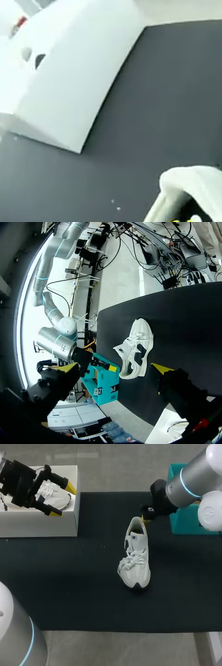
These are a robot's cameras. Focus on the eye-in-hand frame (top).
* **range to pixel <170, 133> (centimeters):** 29.4
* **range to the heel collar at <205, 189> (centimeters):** 12.3
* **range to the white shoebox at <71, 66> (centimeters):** 34.9
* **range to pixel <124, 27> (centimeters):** 42.7
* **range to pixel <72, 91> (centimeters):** 35.7
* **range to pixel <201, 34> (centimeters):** 36.8
